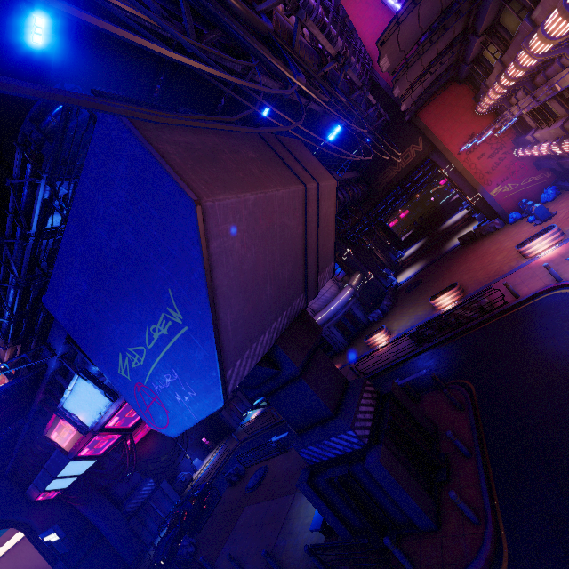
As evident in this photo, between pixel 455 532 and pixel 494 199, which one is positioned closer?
pixel 455 532

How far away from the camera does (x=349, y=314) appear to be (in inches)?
1195

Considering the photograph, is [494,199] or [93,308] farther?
[494,199]

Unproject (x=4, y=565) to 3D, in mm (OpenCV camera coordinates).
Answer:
(-29932, 30027, 30359)

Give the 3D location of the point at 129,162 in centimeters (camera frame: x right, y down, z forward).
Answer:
(-309, -243, 566)

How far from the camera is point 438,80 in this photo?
19734 mm

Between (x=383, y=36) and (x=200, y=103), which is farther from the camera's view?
(x=200, y=103)

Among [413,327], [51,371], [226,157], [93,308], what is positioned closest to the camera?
[226,157]

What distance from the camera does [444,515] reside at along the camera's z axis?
882cm

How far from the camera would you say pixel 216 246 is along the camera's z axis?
6.15 meters

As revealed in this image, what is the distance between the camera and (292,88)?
2994 millimetres

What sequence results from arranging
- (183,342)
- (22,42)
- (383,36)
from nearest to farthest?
1. (183,342)
2. (383,36)
3. (22,42)

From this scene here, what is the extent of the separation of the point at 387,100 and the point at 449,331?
23.2 m

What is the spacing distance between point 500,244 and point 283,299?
21630 mm

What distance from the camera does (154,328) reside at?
23.8 ft

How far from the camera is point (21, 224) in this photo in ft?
57.2

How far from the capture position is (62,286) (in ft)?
27.7

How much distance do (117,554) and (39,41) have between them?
114ft

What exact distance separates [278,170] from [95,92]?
5.11 m

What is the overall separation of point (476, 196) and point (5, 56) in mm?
32503

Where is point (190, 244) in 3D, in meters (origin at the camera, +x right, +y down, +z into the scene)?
(-1.89, -0.80, 5.73)

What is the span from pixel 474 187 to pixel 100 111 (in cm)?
3075

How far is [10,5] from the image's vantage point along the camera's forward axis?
7.42m
